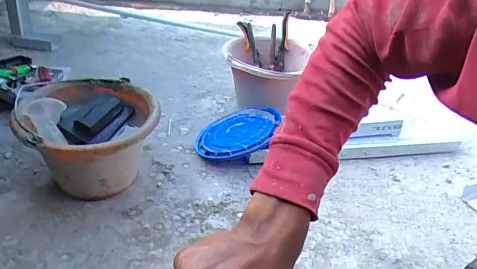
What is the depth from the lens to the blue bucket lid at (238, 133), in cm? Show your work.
Opposite edges: (196, 151), (281, 116)
Real size across the line of sight ≈ 21.4 cm
Apparent size = √((281 − 196)² + (151 − 116)²) = 92 px
Focal length ≈ 390 px
Distance = focal length × real size ÷ apparent size = 390 × 21.4 ÷ 92 = 90.7 cm
